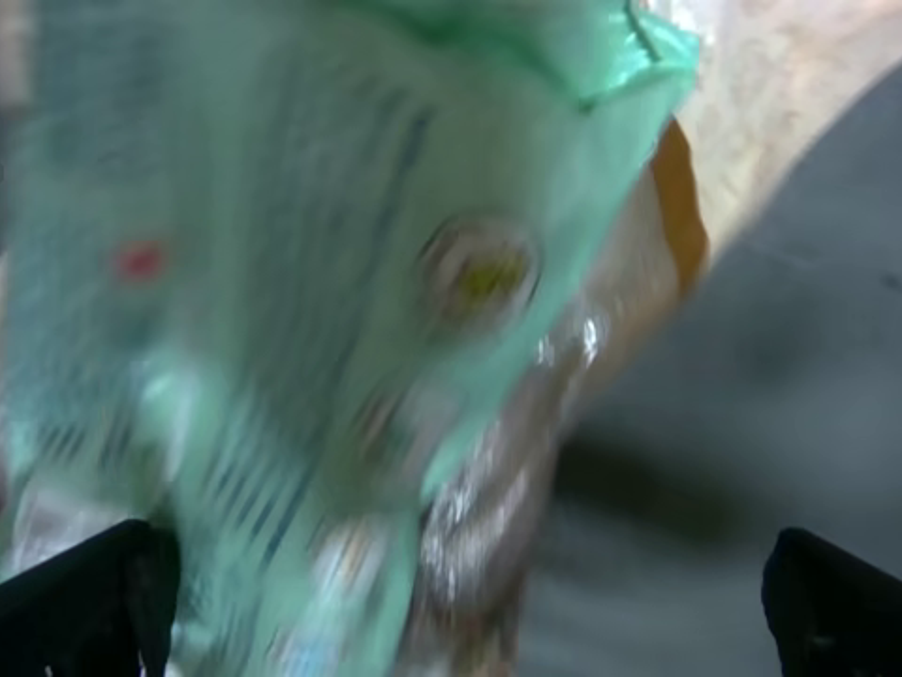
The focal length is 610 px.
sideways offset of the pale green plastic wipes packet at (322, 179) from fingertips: left by 0.5 inches
